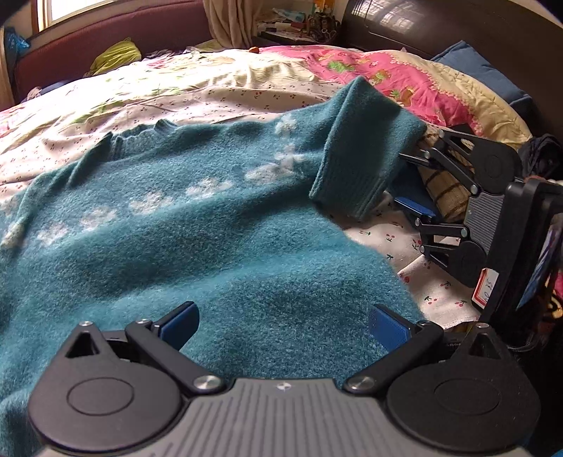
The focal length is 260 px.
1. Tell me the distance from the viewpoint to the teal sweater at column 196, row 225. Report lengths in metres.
approx. 0.257 m
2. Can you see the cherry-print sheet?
yep
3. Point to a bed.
column 225, row 94
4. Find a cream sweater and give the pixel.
I can't spot any cream sweater.
